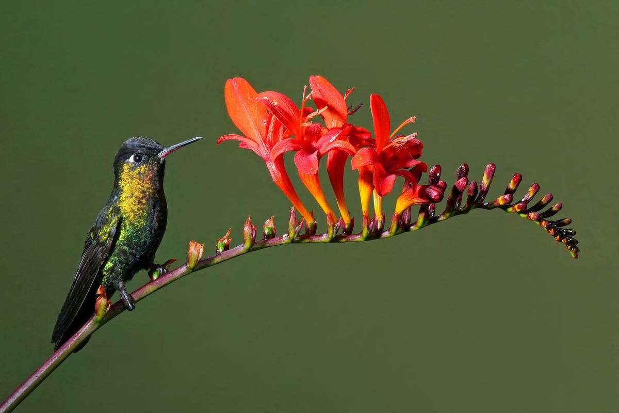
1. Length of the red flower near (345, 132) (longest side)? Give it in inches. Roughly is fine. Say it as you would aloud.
two inches
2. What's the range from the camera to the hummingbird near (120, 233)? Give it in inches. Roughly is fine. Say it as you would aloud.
fifteen inches
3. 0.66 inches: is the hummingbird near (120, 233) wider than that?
yes
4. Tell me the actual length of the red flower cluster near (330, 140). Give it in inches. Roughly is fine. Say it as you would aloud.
three inches
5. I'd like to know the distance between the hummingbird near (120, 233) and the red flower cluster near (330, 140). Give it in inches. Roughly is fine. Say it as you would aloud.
four inches
